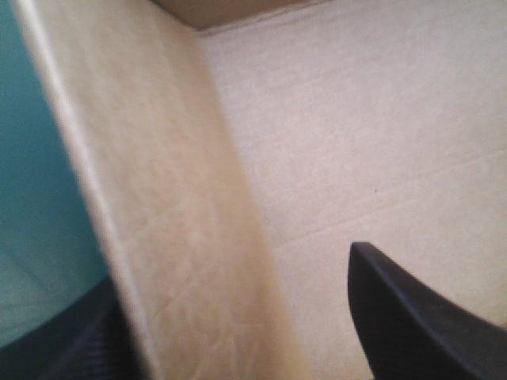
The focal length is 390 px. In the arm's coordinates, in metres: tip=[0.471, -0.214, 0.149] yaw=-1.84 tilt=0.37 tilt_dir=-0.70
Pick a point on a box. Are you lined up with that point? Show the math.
Box: at (247, 138)
Going straight down, the gripper lands at: (230, 233)
Offset right in the image ≈ 0.009 m
Offset up in the image ≈ 0.046 m
Image right, in the arm's axes = (cos(yaw), sin(yaw)) = (cos(-1.84), sin(-1.84)) = (-0.266, -0.964)
Image up, in the arm's axes = (-sin(yaw), cos(yaw)) = (0.964, -0.266)
Move = offset right × image right + offset up × image up = 0.009 × (-0.266, -0.964) + 0.046 × (0.964, -0.266) = (0.042, -0.021) m
New position = tip + move = (0.471, -0.214) + (0.042, -0.021) = (0.513, -0.235) m
Distance to move = √(0.042² + (-0.021)²) = 0.047 m
Lined up (within 0.02 m)? 0.047 ≥ 0.02, so no
